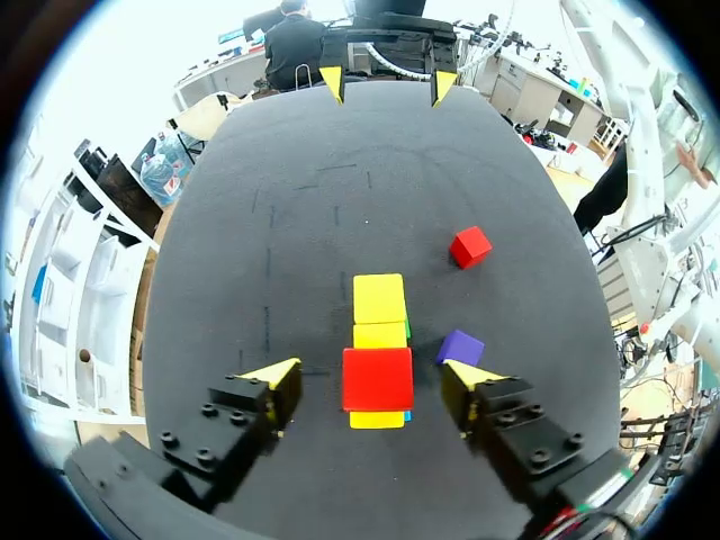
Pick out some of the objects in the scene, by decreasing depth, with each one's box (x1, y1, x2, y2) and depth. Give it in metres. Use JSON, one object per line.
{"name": "beige chair", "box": [168, 92, 252, 162], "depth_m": 0.925}
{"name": "red cube", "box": [450, 226, 492, 269], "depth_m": 0.226}
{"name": "purple cube", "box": [436, 330, 485, 367], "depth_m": 0.187}
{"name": "yellow cube", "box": [353, 273, 406, 324], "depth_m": 0.143}
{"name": "yellow cube", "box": [353, 322, 407, 349], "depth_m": 0.135}
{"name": "yellow cube", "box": [350, 411, 405, 429], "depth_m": 0.114}
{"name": "red cube", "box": [342, 348, 414, 412], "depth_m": 0.098}

